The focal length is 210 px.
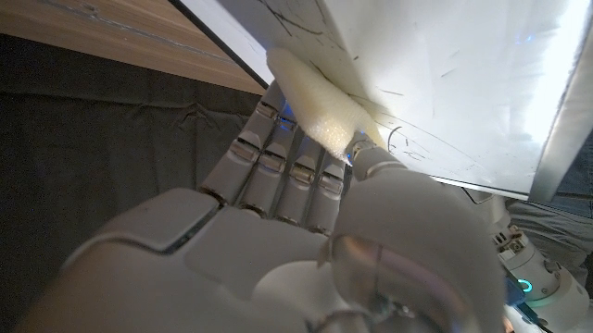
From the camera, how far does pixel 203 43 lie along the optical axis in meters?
0.285

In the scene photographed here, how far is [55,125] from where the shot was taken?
0.415 m

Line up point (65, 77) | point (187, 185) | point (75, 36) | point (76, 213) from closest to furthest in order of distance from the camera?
point (75, 36)
point (65, 77)
point (76, 213)
point (187, 185)

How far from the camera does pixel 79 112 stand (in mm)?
432

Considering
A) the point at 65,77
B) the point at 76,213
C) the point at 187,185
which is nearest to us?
the point at 65,77

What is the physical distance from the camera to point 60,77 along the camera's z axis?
0.407 metres

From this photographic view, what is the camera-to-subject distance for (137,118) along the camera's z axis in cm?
49.7

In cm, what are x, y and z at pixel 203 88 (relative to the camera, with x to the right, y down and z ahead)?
(-27.2, -22.2, 57.8)

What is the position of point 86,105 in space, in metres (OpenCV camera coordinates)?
(-0.454, -0.134, 0.438)

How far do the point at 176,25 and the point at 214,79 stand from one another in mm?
290

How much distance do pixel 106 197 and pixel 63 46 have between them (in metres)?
0.292

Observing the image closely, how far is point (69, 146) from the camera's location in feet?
1.422

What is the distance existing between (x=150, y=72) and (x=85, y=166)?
0.800 ft

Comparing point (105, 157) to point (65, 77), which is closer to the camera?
point (65, 77)

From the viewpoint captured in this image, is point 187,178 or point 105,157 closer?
point 105,157

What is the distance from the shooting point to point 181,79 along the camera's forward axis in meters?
0.539

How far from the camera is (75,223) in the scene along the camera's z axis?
464 mm

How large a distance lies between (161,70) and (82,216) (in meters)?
0.361

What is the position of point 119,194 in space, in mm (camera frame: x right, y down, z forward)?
(-444, 48, 504)

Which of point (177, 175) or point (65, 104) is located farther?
point (177, 175)

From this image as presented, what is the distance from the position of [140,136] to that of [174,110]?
3.94 inches

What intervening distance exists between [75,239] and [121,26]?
472 mm

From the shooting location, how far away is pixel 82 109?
17.12 inches
